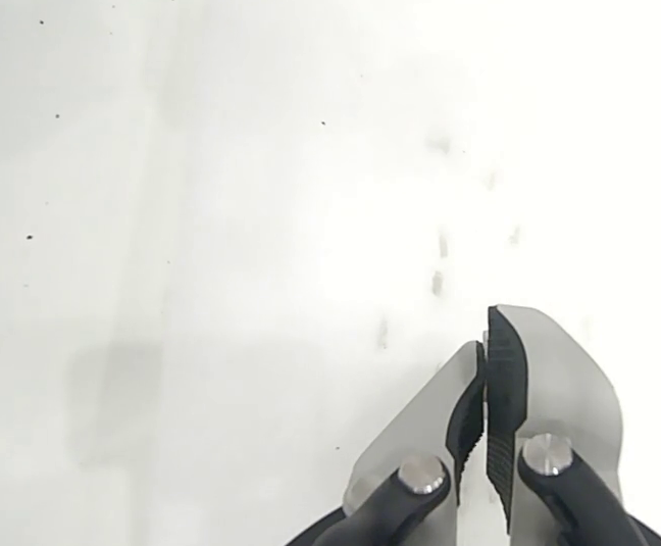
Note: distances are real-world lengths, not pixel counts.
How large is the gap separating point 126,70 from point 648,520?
0.243m

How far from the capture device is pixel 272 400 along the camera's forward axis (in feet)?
0.526

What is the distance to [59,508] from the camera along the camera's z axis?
0.507 feet

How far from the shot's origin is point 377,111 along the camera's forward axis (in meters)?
0.178

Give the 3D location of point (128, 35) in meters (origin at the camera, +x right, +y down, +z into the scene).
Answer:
(-0.063, -0.076, 0.181)

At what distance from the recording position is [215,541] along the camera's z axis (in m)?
0.153

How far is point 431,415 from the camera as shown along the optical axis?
0.085 m

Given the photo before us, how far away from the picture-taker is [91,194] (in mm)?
172

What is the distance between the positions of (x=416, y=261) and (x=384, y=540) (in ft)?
0.364

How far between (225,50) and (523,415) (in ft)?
0.509

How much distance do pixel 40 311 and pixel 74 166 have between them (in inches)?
1.78

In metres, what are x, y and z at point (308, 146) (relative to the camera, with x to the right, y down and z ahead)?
(-0.006, -0.042, 0.175)

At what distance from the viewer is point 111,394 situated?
16.1cm

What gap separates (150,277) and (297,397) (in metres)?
0.058

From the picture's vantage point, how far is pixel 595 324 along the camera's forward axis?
16.7cm

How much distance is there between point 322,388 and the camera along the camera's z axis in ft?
0.528

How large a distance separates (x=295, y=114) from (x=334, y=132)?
0.014m

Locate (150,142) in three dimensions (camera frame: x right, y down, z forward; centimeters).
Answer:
(-5.5, -4.1, 17.5)
